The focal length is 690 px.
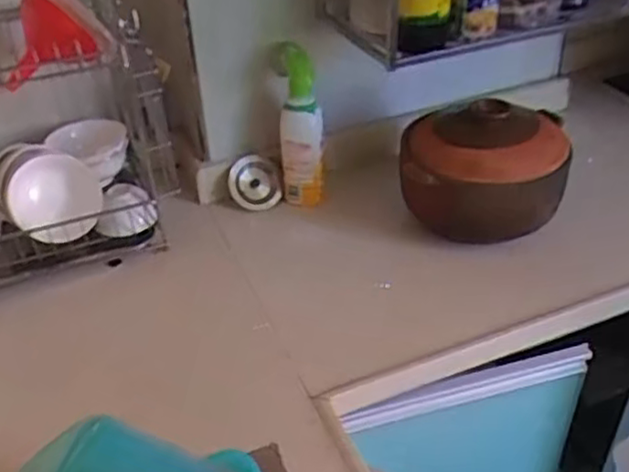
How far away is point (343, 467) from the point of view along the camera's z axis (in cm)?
68.8

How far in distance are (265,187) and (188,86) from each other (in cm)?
19.5

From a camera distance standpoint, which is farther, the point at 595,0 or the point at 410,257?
the point at 595,0

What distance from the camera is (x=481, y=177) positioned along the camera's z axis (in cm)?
87.4

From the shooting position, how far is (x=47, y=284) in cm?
90.7

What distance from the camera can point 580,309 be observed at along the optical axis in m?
0.876

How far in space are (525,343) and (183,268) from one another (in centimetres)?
46.5

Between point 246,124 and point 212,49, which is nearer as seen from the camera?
point 212,49

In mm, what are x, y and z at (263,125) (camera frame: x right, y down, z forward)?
(-77, -168, 1047)

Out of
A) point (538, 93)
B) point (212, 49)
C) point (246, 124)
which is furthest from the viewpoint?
point (538, 93)

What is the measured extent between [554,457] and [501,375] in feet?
0.925

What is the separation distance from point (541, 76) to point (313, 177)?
45.6 centimetres

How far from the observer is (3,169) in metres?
0.899

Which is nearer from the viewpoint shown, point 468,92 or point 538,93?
point 468,92

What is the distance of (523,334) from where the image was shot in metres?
0.859

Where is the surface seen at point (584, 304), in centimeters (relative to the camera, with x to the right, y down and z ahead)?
(33.7, 8.5, 87.0)

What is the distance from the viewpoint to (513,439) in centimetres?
97.1

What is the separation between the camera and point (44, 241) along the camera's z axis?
0.883 meters

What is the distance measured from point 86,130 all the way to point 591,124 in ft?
2.477

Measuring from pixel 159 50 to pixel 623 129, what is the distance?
71.0 cm

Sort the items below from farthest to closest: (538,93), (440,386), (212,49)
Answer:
(538,93)
(212,49)
(440,386)

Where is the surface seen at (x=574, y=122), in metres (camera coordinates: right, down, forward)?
(0.378, -0.166, 1.014)

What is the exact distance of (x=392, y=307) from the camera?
90.8 cm
